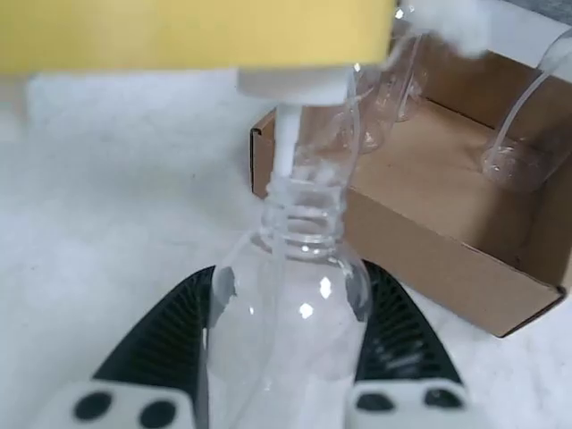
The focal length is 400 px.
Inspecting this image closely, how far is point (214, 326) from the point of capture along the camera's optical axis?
0.110 metres

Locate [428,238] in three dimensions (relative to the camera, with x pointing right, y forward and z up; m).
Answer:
(0.060, 0.182, -0.011)

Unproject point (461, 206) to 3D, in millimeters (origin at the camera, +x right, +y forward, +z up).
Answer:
(102, 248, 5)

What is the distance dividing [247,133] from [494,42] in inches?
9.82

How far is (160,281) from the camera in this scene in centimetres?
21.4

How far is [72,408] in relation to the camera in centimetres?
6.9

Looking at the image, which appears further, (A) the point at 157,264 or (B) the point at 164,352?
(A) the point at 157,264

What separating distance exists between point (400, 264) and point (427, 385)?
0.435 ft

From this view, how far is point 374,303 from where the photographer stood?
10.5 centimetres

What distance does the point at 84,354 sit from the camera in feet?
0.621

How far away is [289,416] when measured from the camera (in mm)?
179

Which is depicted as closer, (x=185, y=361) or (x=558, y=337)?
(x=185, y=361)

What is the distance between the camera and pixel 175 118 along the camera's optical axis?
0.289 metres

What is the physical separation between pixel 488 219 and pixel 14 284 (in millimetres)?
265

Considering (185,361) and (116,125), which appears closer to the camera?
(185,361)

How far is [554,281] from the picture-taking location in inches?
6.74

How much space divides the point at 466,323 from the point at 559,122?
0.140 meters
